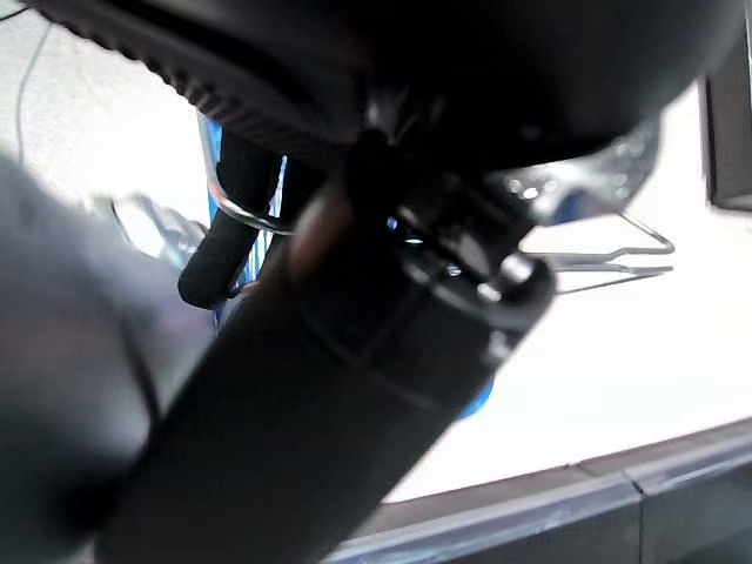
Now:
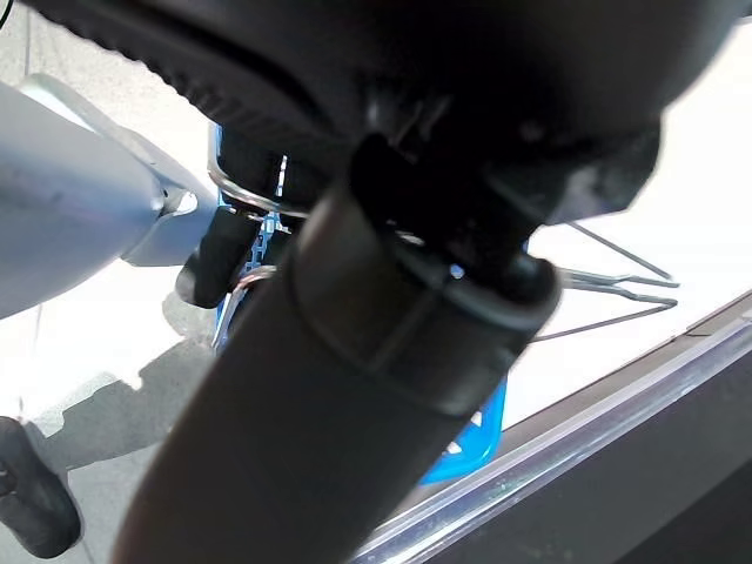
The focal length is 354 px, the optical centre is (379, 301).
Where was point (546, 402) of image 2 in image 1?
[437, 491]
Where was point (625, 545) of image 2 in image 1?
out of view
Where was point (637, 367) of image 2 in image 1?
[523, 484]
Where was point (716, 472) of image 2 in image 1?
out of view
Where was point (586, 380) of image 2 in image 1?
[478, 481]
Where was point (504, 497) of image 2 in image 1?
out of view
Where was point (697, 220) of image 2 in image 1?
[621, 372]
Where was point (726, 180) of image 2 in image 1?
[659, 345]
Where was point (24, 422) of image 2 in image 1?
out of view
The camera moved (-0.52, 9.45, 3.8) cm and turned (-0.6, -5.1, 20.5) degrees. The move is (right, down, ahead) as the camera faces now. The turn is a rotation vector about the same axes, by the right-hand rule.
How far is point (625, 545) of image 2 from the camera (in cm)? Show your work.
In image 1: out of view, so can't triangulate
Depth ≈ 43.2 cm
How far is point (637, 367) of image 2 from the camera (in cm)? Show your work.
In image 1: (523, 484)
Lens distortion: small
Without the rotation = (523, 484) rotated by (0.6, 5.1, -20.5) degrees = (618, 418)
Parallax in y = 418 - 367 = 51 px
Pixels from centre = 418 - 301 = 117 px
Depth = (focal length * move down - pixels from centre * move ahead) / parallax = (354 * 9.45 - 117 * 3.8) / 51 = (3345.3 - 444.6) / 51 = 2900.7 / 51 = 56.9 cm
